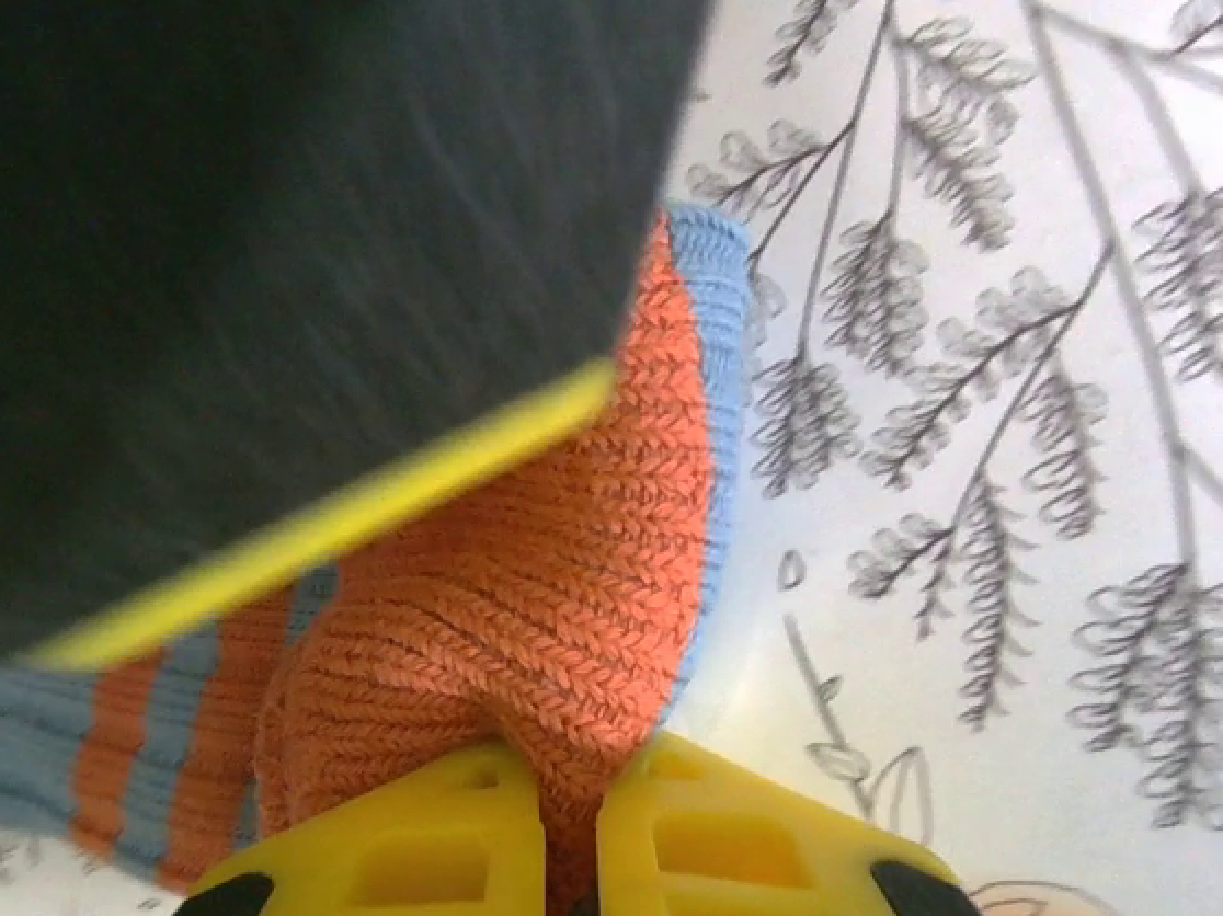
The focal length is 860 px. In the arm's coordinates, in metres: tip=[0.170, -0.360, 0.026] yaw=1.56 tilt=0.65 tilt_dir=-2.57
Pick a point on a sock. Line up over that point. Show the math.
Sock: at (535, 610)
Spot straight below the gripper: (605, 752)
Offset right in the image ~ 0.004 m
Offset up in the image ~ 0.020 m
Image right, in the arm's axes = (cos(yaw), sin(yaw)) = (cos(1.56), sin(1.56)) = (0.011, 1.000)
Image up, in the arm's axes = (-sin(yaw), cos(yaw)) = (-1.000, 0.011)
Move = offset right * image right + offset up * image up = 0.004 * (0.011, 1.000) + 0.020 * (-1.000, 0.011) = (-0.020, 0.004) m
Target = tip + move = (0.170, -0.360) + (-0.020, 0.004) = (0.150, -0.356) m
Distance to move = sqrt((-0.020)**2 + 0.004**2) = 0.02040 m
Lined up already (within 0.02 m)? 0.02040 >= 0.02, so no
